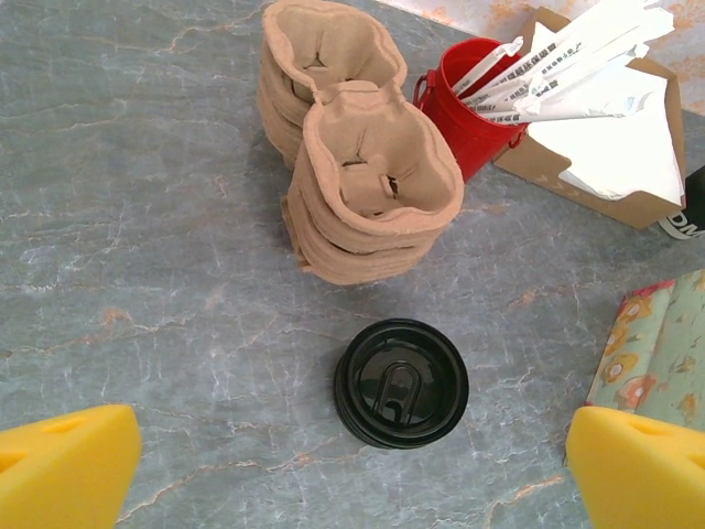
<question>What depth would a depth sensor at the camera report for the napkin box at column 606, row 143?
[1] 285 millimeters
[2] 485 millimeters</question>
<answer>[2]</answer>
<question>Is the gap between the camera and the table at column 132, row 220 smaller than 200 millimeters?
[1] Yes
[2] No</question>
<answer>[2]</answer>
<question>Of pixel column 226, row 493 and pixel column 170, row 198, which has the smaller depth?
[1] pixel column 170, row 198
[2] pixel column 226, row 493</question>
<answer>[2]</answer>
<question>Which sits in front relative to the camera, pixel column 407, row 117 or pixel column 345, row 58?
[1] pixel column 345, row 58
[2] pixel column 407, row 117</question>
<answer>[2]</answer>
<question>Please report the distance between the lens and pixel column 62, row 297.
[1] 666 millimeters
[2] 325 millimeters</question>
<answer>[2]</answer>
<question>Which of pixel column 42, row 390 and pixel column 73, row 471 is the camera farther from?
[1] pixel column 42, row 390
[2] pixel column 73, row 471</question>
<answer>[1]</answer>
<question>Distance between the napkin box at column 606, row 143 and the table at column 132, row 220 please
[1] 498 millimeters
[2] 1938 millimeters
[3] 983 millimeters
[4] 3824 millimeters</question>
<answer>[1]</answer>
<question>Please give distance of pixel column 345, row 58 from pixel column 73, row 471.
[1] 370 millimeters
[2] 582 millimeters</question>
<answer>[1]</answer>
